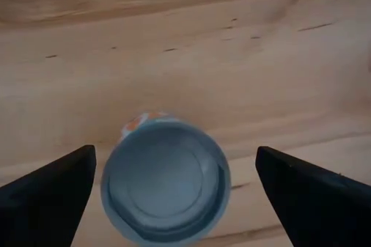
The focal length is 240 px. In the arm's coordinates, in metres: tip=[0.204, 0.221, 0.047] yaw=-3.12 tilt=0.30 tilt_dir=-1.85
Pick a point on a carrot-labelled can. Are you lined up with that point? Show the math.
Carrot-labelled can: at (164, 182)
Spot straight below the gripper: (175, 153)
Offset right in the picture ≈ -0.005 m
Offset up in the picture ≈ -0.016 m
Picture right, in the arm's axes = (cos(yaw), sin(yaw)) = (cos(-3.12), sin(-3.12)) = (-1.000, -0.022)
Picture up, in the arm's axes = (-sin(yaw), cos(yaw)) = (0.022, -1.000)
Move = offset right · picture right + offset up · picture up = -0.005 · (-1.000, -0.022) + (-0.016) · (0.022, -1.000) = (0.005, 0.016) m
Target = tip + move = (0.204, 0.221) + (0.005, 0.016) = (0.209, 0.237) m
Length of the move = √(0.005² + 0.016²) = 0.017 m
Lined up (within 0.02 m)? 0.017 < 0.02, so yes
